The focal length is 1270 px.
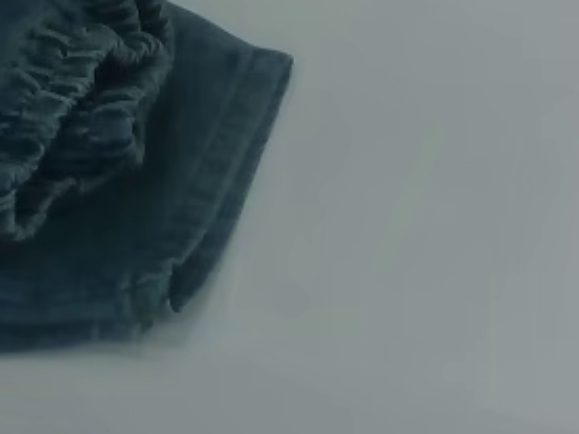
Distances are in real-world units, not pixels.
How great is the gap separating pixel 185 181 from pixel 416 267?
0.365 feet

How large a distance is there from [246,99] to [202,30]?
1.87 inches

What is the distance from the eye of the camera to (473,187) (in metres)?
0.606

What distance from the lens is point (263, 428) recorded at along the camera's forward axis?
0.519m

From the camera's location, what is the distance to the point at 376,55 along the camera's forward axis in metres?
0.661

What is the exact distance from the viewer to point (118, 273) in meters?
0.538

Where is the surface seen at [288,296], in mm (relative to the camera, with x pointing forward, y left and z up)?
(561, 0, -35)

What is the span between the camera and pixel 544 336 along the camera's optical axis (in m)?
0.554

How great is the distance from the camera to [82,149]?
53.2 centimetres

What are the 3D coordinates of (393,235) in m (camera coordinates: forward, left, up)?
(0.585, -0.047, -0.009)

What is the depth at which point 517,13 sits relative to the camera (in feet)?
2.243

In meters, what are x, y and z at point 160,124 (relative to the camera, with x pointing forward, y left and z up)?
(0.602, 0.061, 0.044)

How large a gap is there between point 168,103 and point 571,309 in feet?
0.680

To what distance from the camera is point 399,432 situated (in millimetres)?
521

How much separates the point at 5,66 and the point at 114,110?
52 mm

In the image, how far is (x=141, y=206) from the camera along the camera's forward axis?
1.863 ft

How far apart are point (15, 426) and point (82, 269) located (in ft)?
0.238

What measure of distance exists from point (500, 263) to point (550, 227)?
0.032 m
